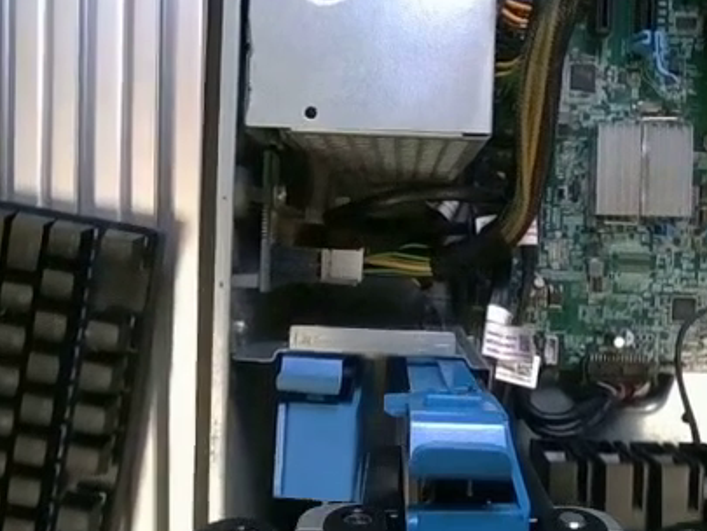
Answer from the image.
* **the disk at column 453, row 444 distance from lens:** 127 mm
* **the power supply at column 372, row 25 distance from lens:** 173 mm
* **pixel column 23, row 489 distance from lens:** 321 mm
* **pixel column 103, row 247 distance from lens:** 319 mm
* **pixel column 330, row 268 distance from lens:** 237 mm
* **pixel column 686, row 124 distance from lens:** 306 mm
